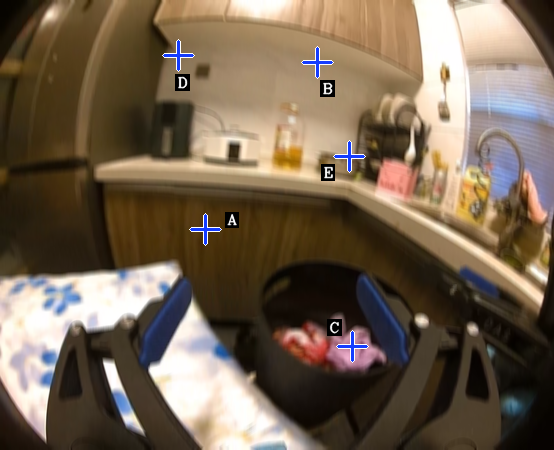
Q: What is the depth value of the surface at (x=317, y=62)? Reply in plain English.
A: The surface at (x=317, y=62) lies at roughly 41 inches from the camera.
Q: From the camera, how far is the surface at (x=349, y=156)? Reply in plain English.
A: Along the camera's viewing axis, the surface at (x=349, y=156) is 51 inches out.
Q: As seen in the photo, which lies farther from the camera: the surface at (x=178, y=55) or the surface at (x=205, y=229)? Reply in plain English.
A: For the surface at (x=178, y=55) versus the surface at (x=205, y=229), the deeper object is the surface at (x=178, y=55).
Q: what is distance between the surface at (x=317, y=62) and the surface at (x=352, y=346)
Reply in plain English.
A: The distance separating the surface at (x=317, y=62) and the surface at (x=352, y=346) is roughly 56 inches.
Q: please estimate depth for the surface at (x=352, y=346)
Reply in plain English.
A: The range from the camera to the surface at (x=352, y=346) is 11 inches.
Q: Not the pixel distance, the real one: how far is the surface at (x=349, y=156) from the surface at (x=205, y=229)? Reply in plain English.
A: Between the surface at (x=349, y=156) and the surface at (x=205, y=229), the distance is 41 inches.
